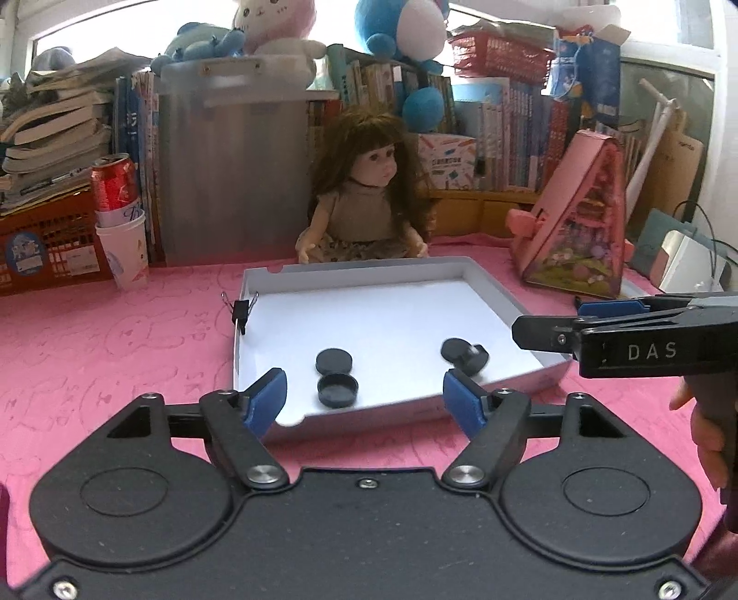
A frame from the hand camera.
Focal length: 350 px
Estimate the distance that separates point (430, 142) and point (392, 317). (in cm) Tell me briefly.
=> I get 32.1 centimetres.
whats closer to the camera point (430, 142) or the shallow white cardboard tray at (489, 289)
Tell me briefly.
=> That would be the shallow white cardboard tray at (489, 289).
How much distance lies between the shallow white cardboard tray at (489, 289) and point (175, 53), point to point, in cm? Tell me briefly.
=> Approximately 59.1 centimetres.
I need to know: is point (544, 160) nearer the camera than point (175, 53) is?
=> No
From the camera's point of view, is point (574, 431) or point (386, 339) farther away? Tell me briefly.
=> Point (386, 339) is further away.
